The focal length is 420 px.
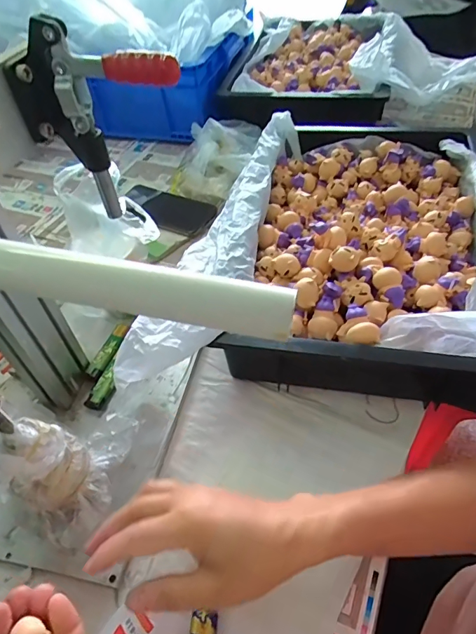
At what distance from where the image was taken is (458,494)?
0.31m

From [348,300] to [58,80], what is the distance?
31.9 cm

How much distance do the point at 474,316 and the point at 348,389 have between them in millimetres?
144

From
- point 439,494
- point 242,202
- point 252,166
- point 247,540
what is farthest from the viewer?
point 252,166

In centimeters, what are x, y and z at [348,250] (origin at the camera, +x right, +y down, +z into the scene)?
(11.4, -6.8, 43.9)

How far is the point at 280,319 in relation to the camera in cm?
15.4

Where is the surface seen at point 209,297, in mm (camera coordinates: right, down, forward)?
(-10, -7, 156)

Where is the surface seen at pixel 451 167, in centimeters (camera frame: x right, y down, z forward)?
(30.6, -21.4, 61.0)

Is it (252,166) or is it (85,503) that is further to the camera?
(252,166)

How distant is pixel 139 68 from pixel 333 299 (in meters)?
0.26

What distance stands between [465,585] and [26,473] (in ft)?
1.31

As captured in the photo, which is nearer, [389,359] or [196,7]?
[389,359]

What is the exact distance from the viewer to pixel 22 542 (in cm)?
36.7

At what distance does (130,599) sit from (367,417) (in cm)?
27.3

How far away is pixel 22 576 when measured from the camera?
0.35 meters

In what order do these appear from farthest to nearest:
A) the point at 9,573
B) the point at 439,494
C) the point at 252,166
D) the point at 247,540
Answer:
the point at 252,166
the point at 9,573
the point at 439,494
the point at 247,540

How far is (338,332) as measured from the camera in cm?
41.9

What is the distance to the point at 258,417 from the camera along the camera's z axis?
442 millimetres

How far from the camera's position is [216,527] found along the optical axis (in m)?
0.27

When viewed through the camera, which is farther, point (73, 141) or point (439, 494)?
point (73, 141)

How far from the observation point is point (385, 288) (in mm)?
443

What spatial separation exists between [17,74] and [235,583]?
0.39 m

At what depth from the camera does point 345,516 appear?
0.956ft
